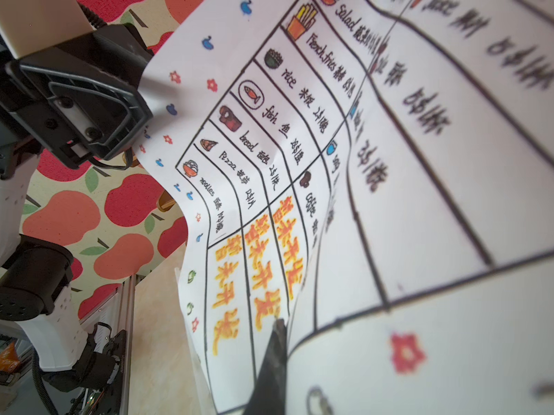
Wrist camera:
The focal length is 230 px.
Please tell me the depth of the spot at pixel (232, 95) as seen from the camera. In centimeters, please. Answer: I'd say 14.8 cm.
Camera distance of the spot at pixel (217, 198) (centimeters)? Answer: I'd say 18.2 cm.
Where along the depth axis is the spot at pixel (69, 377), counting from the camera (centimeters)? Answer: 51.2 cm or so.
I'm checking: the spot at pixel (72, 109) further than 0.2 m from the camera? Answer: no
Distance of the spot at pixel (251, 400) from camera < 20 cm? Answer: yes
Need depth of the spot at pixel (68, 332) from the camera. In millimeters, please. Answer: Its depth is about 439 mm.
